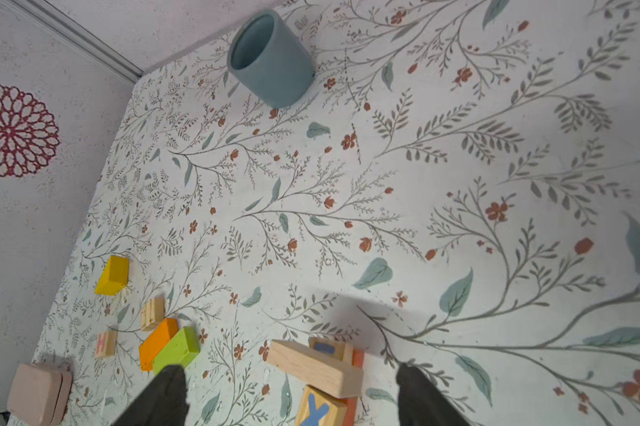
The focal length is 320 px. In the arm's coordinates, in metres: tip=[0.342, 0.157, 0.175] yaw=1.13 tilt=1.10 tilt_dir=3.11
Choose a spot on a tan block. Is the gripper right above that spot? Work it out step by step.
Tan block: pixel (313, 368)
Going straight down, the gripper lands at: (442, 384)
Error right in the image ~ -0.059 m
Error up in the image ~ 0.009 m
Image right, in the arm's axes = (cos(yaw), sin(yaw)) = (cos(1.13), sin(1.13)) = (0.427, 0.904)
Image up, in the arm's axes = (-sin(yaw), cos(yaw)) = (-0.904, 0.427)
Move = error right * image right + error up * image up = -0.059 * (0.427, 0.904) + 0.009 * (-0.904, 0.427) = (-0.033, -0.049) m
New position = tip + move = (0.342, 0.157) + (-0.033, -0.049) = (0.309, 0.108) m
Distance to move = sqrt((-0.033)**2 + (-0.049)**2) = 0.059 m
Lined up (within 0.02 m)? 0.059 >= 0.02, so no
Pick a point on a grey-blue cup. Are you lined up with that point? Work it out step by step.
Grey-blue cup: pixel (272, 59)
Going straight down, the gripper lands at: (442, 384)
Error right in the image ~ -0.088 m
Error up in the image ~ 0.278 m
Image right, in the arm's axes = (cos(yaw), sin(yaw)) = (cos(1.13), sin(1.13)) = (0.427, 0.904)
Image up, in the arm's axes = (-sin(yaw), cos(yaw)) = (-0.904, 0.427)
Move = error right * image right + error up * image up = -0.088 * (0.427, 0.904) + 0.278 * (-0.904, 0.427) = (-0.289, 0.039) m
New position = tip + move = (0.342, 0.157) + (-0.289, 0.039) = (0.053, 0.196) m
Distance to move = sqrt((-0.289)**2 + 0.039**2) = 0.292 m
Lined up (within 0.02 m)? 0.292 >= 0.02, so no
